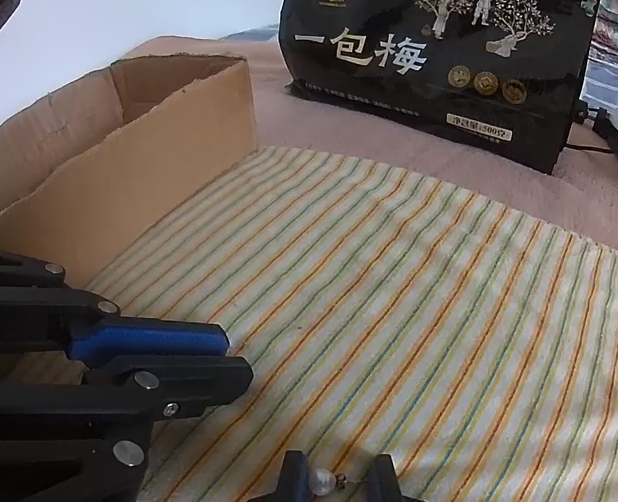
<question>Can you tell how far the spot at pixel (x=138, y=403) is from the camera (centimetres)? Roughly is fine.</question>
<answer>9cm</answer>
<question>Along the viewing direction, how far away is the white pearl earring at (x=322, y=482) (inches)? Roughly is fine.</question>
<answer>4in</answer>
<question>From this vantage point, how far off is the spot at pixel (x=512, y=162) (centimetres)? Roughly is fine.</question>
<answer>26cm</answer>
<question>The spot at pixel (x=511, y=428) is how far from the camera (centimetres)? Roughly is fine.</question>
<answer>12cm</answer>
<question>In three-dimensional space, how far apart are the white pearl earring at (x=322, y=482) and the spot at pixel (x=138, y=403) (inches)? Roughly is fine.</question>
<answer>2in</answer>
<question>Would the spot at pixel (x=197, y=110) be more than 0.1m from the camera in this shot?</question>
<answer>Yes</answer>
